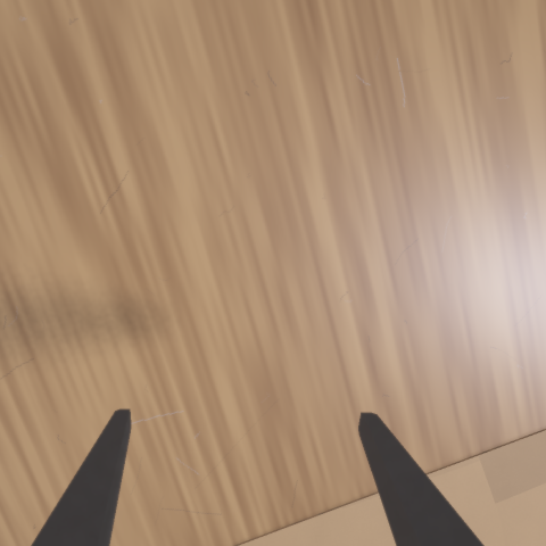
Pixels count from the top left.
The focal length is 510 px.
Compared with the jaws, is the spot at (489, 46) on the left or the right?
Right.
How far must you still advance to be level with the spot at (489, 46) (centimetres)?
~8.2 cm.
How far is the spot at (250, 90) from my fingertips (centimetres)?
~10.2 cm.
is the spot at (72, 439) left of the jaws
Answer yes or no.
Yes.
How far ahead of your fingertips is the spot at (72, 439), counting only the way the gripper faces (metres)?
~0.034 m.
